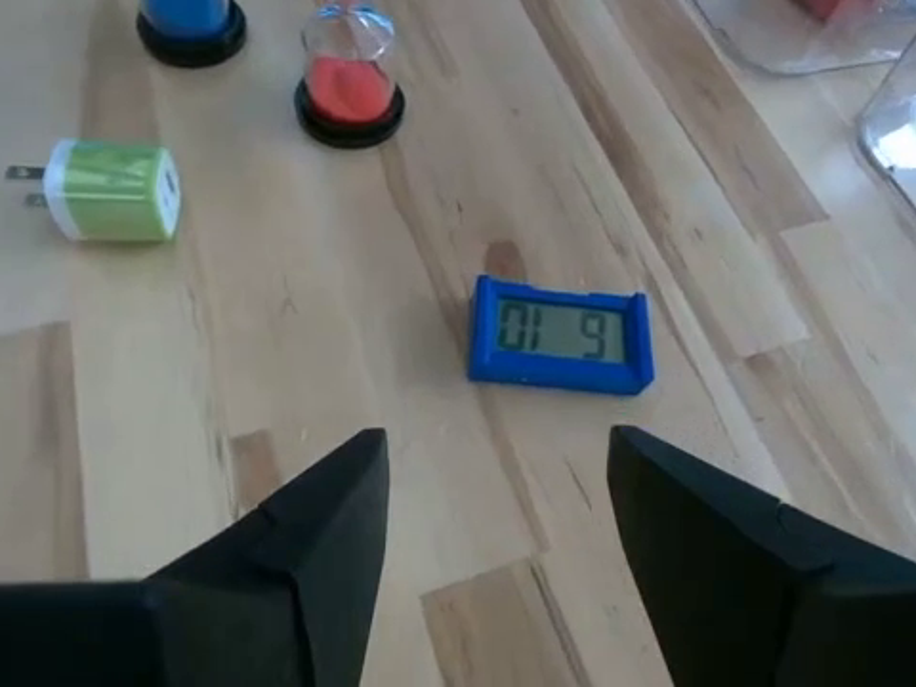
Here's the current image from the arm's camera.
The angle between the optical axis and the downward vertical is 28°.
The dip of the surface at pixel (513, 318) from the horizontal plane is 2°.
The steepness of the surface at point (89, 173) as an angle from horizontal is 9°.
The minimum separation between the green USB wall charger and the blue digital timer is 11 cm.
